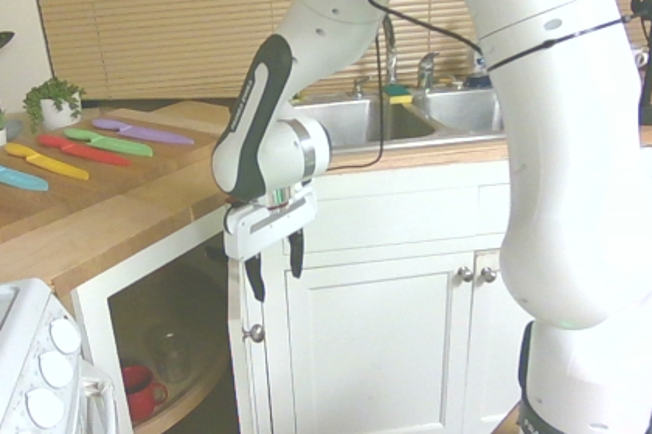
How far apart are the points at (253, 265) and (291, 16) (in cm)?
44.5
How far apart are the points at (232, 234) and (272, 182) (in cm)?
15.3
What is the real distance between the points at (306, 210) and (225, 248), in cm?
17.2
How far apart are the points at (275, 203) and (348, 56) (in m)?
0.322
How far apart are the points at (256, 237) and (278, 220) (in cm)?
5.4
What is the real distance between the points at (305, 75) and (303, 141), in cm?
15.2
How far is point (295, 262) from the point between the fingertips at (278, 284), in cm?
4.9
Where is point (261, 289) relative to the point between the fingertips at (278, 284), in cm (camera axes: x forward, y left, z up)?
-4.6, 3.0, 0.0
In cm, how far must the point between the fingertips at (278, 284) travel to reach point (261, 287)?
5.7
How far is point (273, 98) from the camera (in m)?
0.756
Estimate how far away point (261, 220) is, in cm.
100.3
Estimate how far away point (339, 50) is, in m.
0.724
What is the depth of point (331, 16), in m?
0.696
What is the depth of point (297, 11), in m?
0.725
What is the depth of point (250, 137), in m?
0.799
